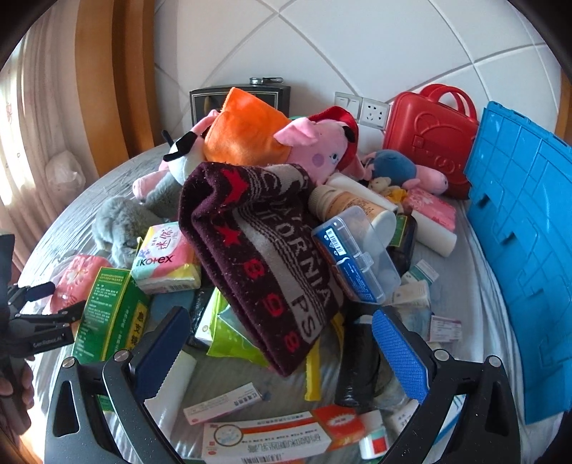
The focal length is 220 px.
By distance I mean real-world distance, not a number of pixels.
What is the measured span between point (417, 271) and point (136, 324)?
1.123ft

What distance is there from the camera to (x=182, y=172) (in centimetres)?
24.8

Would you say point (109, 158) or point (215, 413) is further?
point (109, 158)

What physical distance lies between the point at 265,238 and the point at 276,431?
16.2cm

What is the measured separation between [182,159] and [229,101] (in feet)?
0.298

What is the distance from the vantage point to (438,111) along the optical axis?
1.106 ft

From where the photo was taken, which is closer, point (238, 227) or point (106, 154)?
point (238, 227)

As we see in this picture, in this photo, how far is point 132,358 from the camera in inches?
2.42

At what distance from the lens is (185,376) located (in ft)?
0.529

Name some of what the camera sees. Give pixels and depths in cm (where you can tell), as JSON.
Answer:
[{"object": "maroon knit hat", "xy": [264, 250], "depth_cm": 16.5}, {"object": "Kotex pack", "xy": [164, 257], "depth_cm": 20.0}, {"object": "clear plastic case", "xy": [357, 257]}, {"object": "blue crate", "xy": [518, 250]}]

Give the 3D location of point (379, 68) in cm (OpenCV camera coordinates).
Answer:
(27.1, -48.7, 41.8)

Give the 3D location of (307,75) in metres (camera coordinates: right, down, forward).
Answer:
(0.073, -0.482, 0.491)

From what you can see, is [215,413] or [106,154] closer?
[215,413]

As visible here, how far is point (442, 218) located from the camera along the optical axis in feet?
1.044

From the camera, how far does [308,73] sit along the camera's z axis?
48.7cm

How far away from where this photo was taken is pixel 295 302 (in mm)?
162

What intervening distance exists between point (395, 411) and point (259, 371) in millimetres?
144

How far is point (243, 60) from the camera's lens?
19.08 inches
